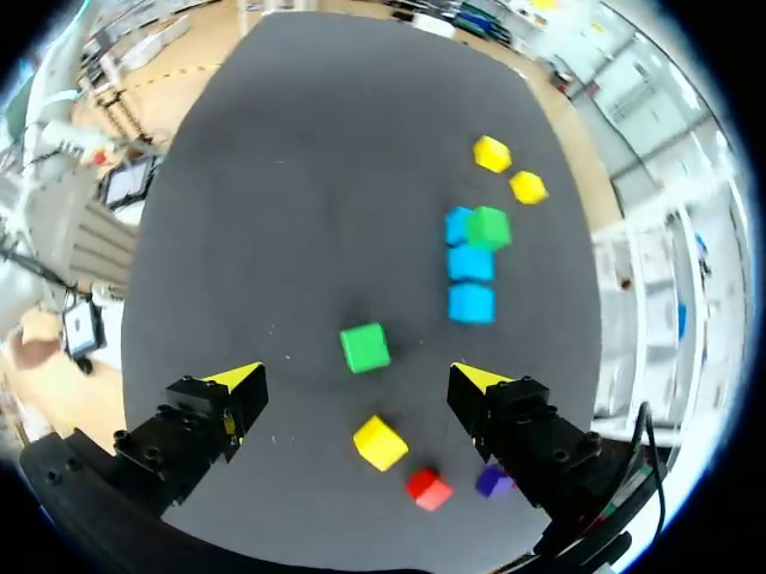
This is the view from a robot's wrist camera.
The red cube at (429, 486) has a depth from the camera of 6.6 inches.
The real width of the loose green cube at (363, 347) is roughly 1.3 inches.
The z-distance from the camera to the yellow cube at (380, 440) is 6.6 inches.
